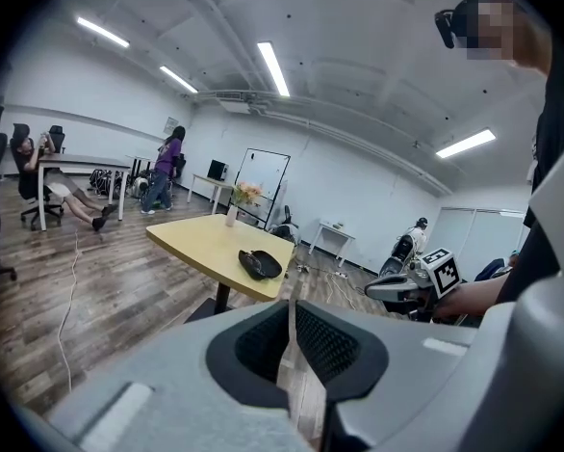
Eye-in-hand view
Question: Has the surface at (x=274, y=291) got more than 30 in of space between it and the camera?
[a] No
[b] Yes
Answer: [a] No

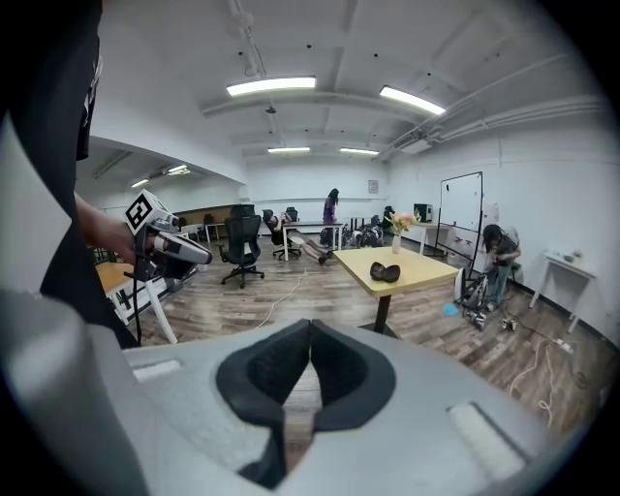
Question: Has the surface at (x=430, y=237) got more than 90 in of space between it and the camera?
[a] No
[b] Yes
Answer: [b] Yes

